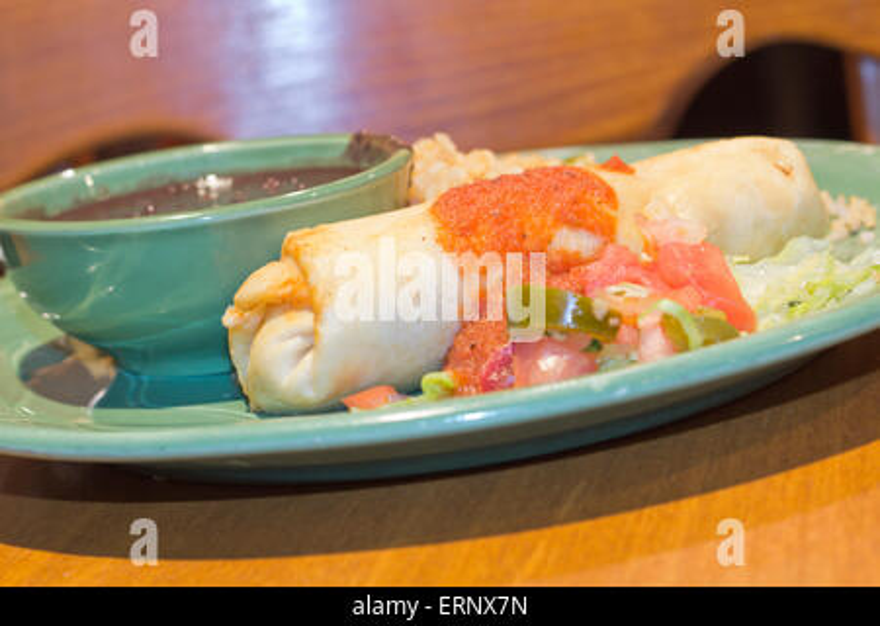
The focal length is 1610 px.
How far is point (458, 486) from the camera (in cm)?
34.1
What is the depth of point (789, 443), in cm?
34.0
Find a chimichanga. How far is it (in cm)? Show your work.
Pixel: (405, 349)
Edge pixels: (229, 343), (804, 167)
Apparent span = sqrt((804 - 229)^2 + (343 - 167)^2) = 601 px
True span ≈ 14.5 cm
Depth = focal length * true span / apparent span = 1610 * 14.5 / 601 = 38.8 cm
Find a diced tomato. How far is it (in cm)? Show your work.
Pixel: (704, 278)
Edge pixels: (663, 245), (755, 321)
Apparent span = sqrt((755 - 663)^2 + (321 - 245)^2) = 119 px
True span ≈ 2.8 cm
Depth = focal length * true span / apparent span = 1610 * 2.8 / 119 = 37.9 cm
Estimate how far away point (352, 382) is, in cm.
38.0
